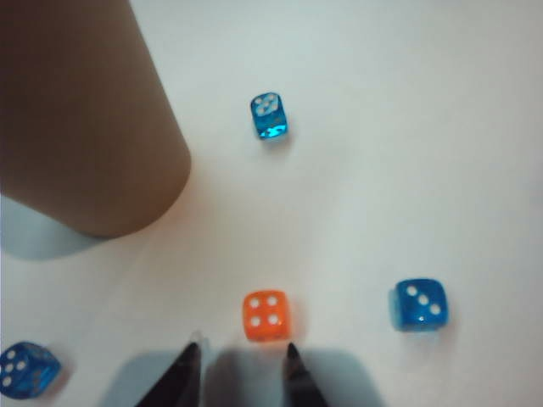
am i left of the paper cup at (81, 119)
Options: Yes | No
No
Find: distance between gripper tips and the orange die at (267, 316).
1.3 cm
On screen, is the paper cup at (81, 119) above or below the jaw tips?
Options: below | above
above
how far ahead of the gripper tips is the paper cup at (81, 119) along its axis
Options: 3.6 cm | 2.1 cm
2.1 cm
